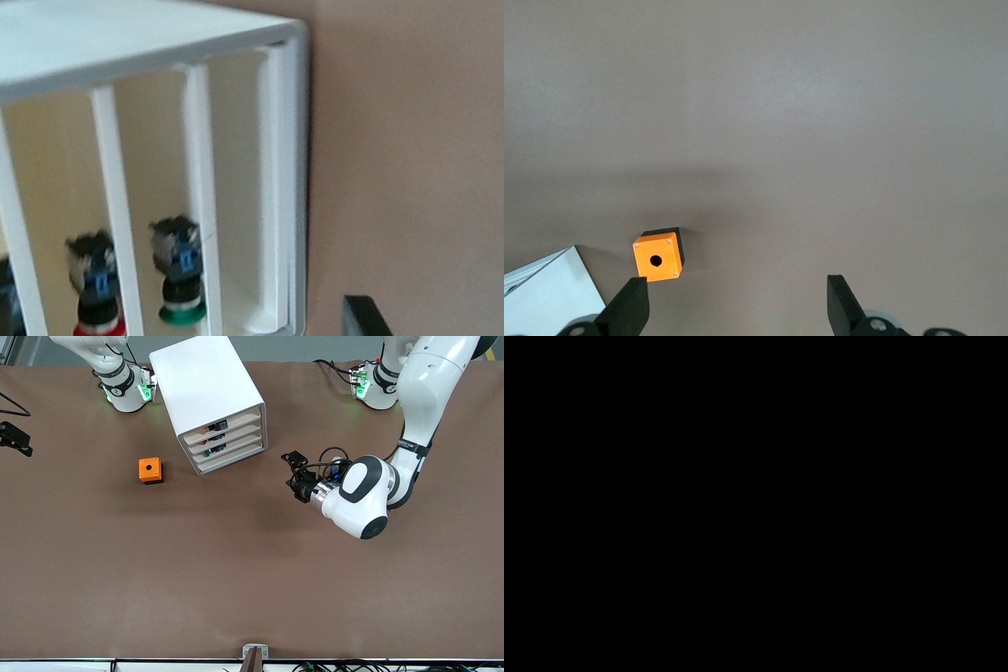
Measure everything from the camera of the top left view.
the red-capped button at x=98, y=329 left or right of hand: left
